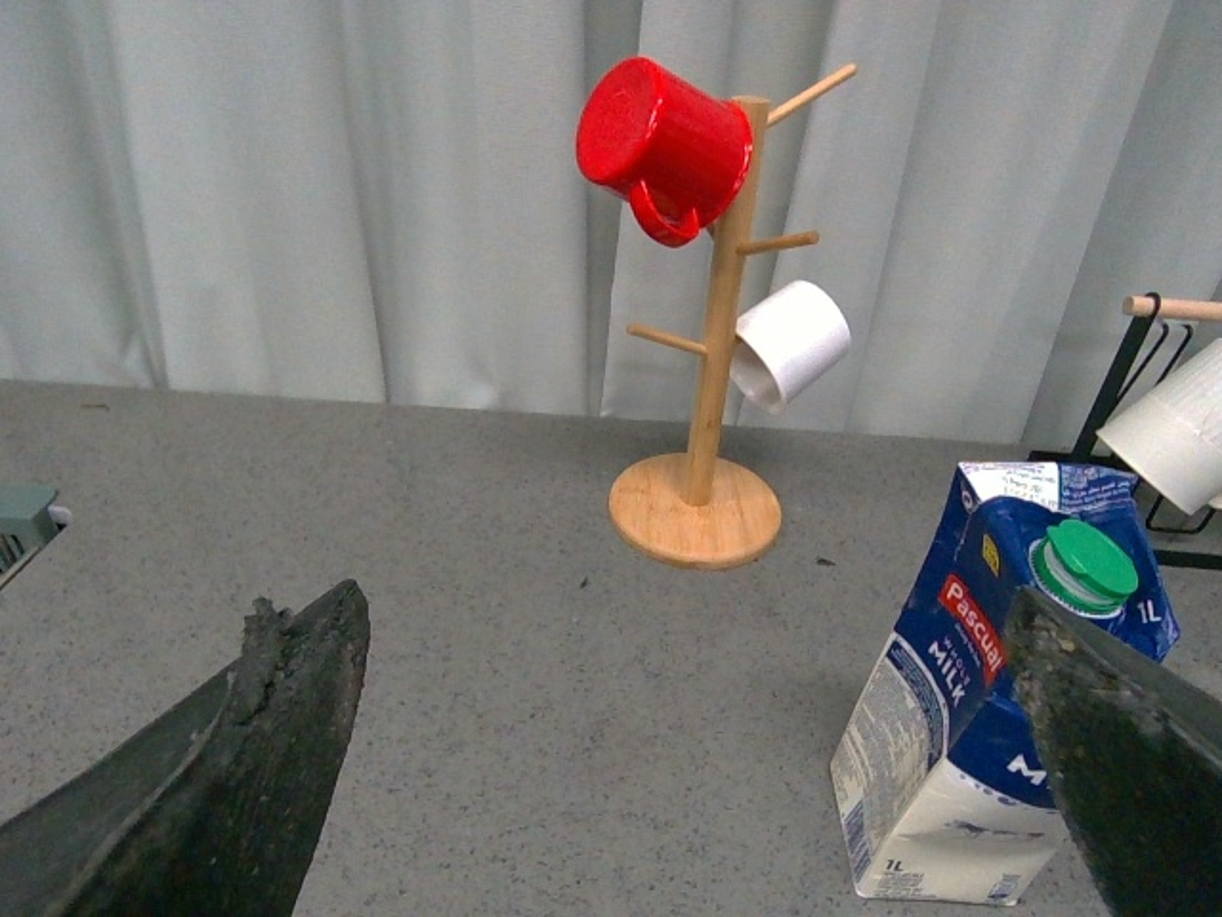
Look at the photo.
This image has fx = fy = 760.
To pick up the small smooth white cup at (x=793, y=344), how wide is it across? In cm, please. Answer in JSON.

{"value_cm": 6.2}

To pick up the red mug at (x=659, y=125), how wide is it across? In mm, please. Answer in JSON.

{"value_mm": 93}

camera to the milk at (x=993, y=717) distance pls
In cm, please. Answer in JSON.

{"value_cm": 26.5}

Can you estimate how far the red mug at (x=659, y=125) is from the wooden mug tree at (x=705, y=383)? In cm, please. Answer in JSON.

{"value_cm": 18.4}

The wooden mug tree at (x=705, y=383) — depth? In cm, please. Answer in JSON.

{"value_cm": 51.2}

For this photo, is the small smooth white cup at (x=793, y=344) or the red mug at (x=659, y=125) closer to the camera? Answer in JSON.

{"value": "red mug"}

